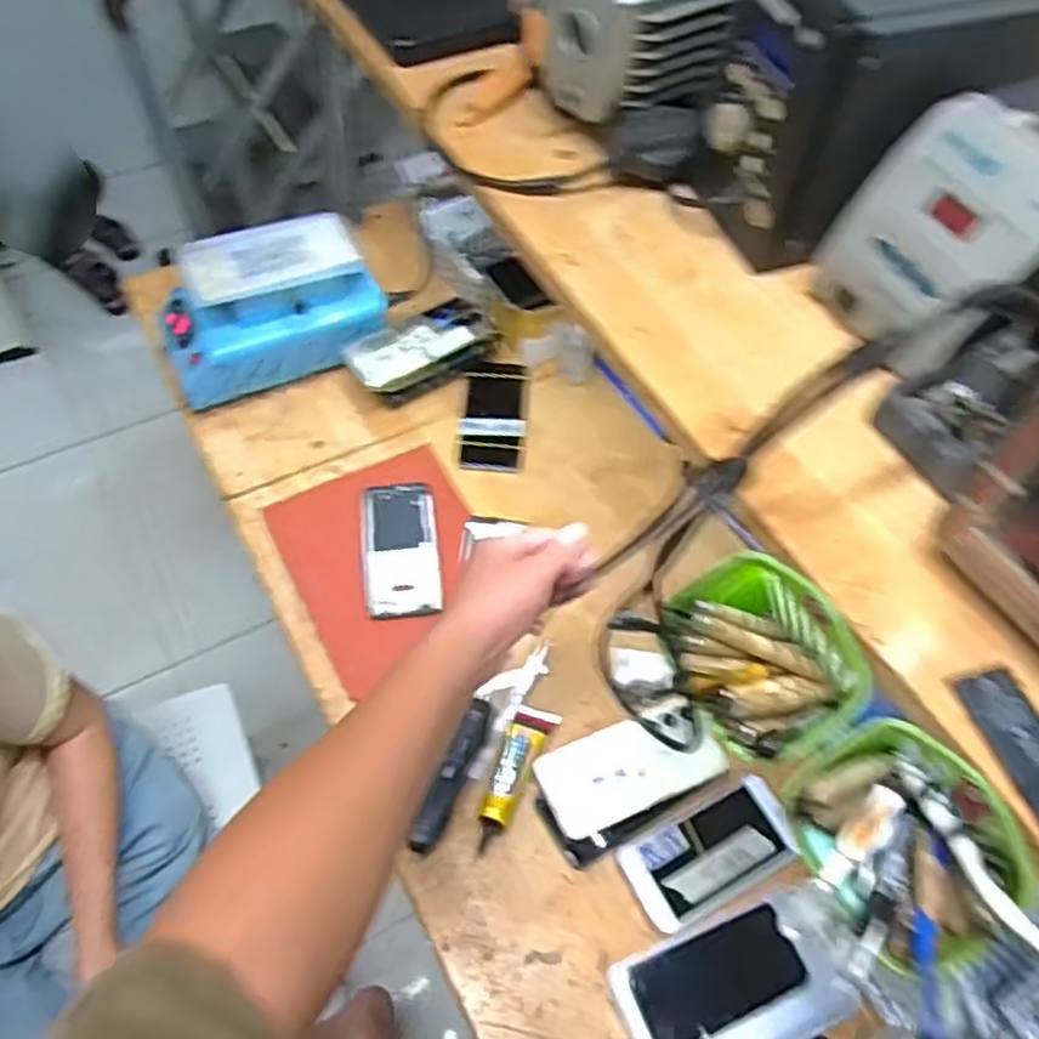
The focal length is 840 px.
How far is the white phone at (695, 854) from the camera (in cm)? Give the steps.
Edges: (635, 897), (782, 813)
Physical span across the line of sight ~ 15.1 cm
Span in the image = sqrt((782 - 635)**2 + (897 - 813)**2) = 169 px
Depth = focal length * physical span / span in the image = 840 * 15.1 / 169 = 75.1 cm
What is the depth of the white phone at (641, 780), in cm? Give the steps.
Edges: (552, 813), (710, 734)
Physical span across the line of sight ~ 16.3 cm
Span in the image = sqrt((710 - 552)**2 + (813 - 734)**2) = 177 px
Depth = focal length * physical span / span in the image = 840 * 16.3 / 177 = 77.4 cm
